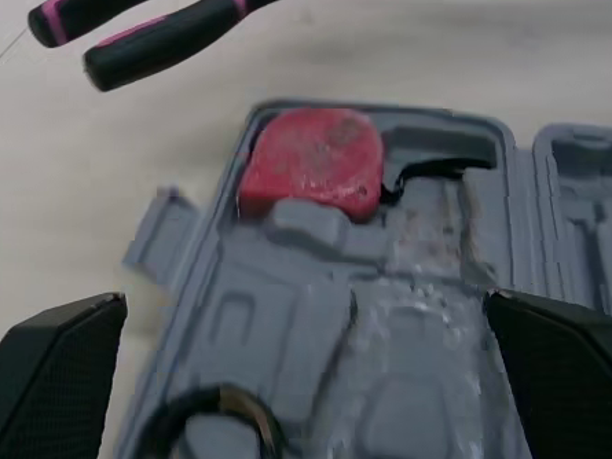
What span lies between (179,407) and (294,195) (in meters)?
0.099

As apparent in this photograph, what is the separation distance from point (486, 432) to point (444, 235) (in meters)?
0.083

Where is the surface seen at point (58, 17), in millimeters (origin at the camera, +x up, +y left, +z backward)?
(80, 93, -200)

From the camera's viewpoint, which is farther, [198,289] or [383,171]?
[383,171]

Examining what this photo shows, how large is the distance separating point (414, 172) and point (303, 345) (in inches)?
4.12

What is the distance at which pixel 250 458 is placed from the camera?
0.159 metres

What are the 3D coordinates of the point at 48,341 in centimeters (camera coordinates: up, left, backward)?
(-1.5, 3.4, -6.8)

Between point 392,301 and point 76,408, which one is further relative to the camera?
point 392,301

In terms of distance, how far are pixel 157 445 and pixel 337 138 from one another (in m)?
0.150

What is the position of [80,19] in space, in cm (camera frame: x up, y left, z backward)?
(8.0, 8.7, -20.5)

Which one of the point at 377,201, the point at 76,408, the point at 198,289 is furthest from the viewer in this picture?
the point at 377,201

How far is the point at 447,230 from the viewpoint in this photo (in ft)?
0.736

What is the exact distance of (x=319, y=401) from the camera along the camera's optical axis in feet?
0.565

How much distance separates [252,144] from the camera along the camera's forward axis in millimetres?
252

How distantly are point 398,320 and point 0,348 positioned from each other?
0.485 feet

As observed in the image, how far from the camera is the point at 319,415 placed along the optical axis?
17.0 cm

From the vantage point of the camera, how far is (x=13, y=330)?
7.0cm

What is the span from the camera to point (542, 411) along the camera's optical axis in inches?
3.31

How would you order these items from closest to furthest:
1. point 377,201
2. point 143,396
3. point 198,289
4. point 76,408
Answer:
point 76,408 → point 143,396 → point 198,289 → point 377,201

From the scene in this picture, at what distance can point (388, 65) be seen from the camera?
1.043ft

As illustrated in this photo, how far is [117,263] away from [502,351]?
17.0 cm

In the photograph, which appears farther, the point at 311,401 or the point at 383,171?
the point at 383,171

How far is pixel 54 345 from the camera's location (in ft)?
0.224
